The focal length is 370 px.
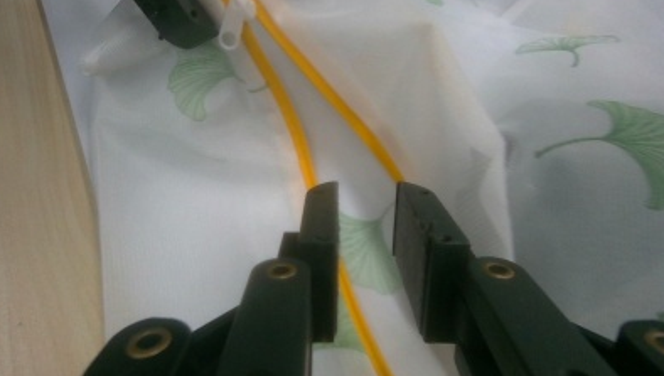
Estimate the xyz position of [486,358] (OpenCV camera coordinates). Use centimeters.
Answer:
(2.7, 2.9, 6.3)

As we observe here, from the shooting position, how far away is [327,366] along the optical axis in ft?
0.465

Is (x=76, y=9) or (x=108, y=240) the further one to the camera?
(x=76, y=9)

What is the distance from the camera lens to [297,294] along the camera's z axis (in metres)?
0.062

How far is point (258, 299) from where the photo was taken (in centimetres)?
6.0

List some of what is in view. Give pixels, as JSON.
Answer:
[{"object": "orange zipper tape", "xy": [292, 127]}]

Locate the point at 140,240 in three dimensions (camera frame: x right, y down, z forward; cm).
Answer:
(-8.3, 2.3, 15.8)

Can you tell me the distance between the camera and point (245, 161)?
16.6cm

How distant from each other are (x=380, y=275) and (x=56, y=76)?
0.208 meters

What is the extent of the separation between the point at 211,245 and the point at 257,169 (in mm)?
38

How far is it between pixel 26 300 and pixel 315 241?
0.498 feet

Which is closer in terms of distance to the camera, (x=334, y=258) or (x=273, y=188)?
(x=334, y=258)

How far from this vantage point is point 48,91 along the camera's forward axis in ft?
0.657

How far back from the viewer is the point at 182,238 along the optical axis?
0.513 ft

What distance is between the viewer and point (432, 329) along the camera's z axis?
0.076 metres

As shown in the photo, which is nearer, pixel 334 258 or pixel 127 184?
pixel 334 258

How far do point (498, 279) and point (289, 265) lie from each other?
3.9 centimetres

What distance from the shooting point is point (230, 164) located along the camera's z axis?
166 mm
